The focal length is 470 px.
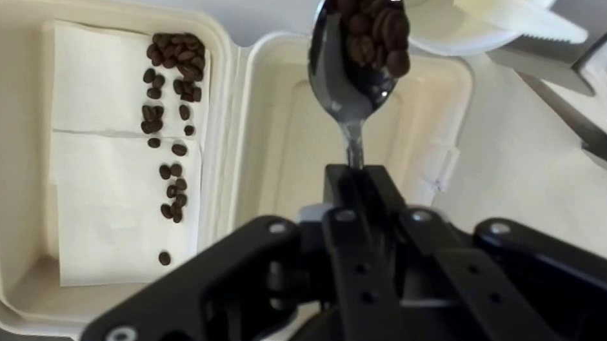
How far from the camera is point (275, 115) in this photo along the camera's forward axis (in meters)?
0.329

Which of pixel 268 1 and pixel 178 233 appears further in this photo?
pixel 178 233

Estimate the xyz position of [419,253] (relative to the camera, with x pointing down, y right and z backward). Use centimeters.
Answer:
(1.9, 2.7, -11.4)

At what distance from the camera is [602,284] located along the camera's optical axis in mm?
105

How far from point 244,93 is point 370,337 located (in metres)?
0.229

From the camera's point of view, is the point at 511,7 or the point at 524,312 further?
the point at 511,7

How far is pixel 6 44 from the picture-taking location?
28.3cm

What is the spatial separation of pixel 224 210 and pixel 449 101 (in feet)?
0.545

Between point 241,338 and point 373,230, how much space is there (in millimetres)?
58

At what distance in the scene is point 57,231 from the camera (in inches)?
14.06

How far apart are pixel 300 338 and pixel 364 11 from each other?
108 millimetres

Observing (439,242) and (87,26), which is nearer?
(439,242)

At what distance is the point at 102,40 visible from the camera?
0.306 meters

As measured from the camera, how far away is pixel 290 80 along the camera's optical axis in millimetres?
322

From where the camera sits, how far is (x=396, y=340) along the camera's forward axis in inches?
3.07

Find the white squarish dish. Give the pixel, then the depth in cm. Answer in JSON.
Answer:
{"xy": [10, 175], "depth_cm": 32.6}

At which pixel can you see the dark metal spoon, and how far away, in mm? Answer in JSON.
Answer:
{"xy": [330, 72], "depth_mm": 162}

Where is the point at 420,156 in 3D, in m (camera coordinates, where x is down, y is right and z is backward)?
(-0.010, 0.082, -0.343)

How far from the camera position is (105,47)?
0.308m
